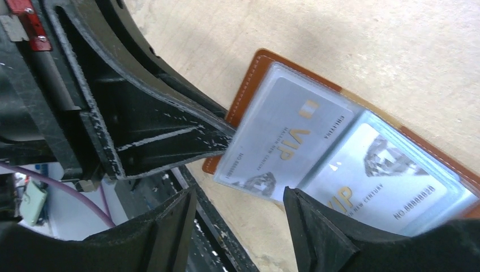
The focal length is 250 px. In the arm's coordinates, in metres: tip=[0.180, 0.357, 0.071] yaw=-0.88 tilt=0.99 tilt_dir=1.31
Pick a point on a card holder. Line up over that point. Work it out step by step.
Card holder: at (362, 156)
Where the gripper would land: (272, 174)
Offset right in the picture: about 0.055 m
Offset up in the picture: about 0.017 m
Picture right, in the arm's axes = (cos(yaw), sin(yaw)) = (cos(-0.88), sin(-0.88)) = (0.637, -0.771)
Picture up, in the arm's axes = (-sin(yaw), cos(yaw)) = (0.771, 0.637)
Move = offset right * picture right + offset up * picture up = 0.055 * (0.637, -0.771) + 0.017 * (0.771, 0.637) = (0.048, -0.032) m
Target = tip + move = (0.180, 0.357) + (0.048, -0.032) = (0.228, 0.325) m
Length of the move = sqrt(0.048^2 + (-0.032)^2) = 0.058 m
Lined up already (within 0.02 m)? 0.058 >= 0.02, so no
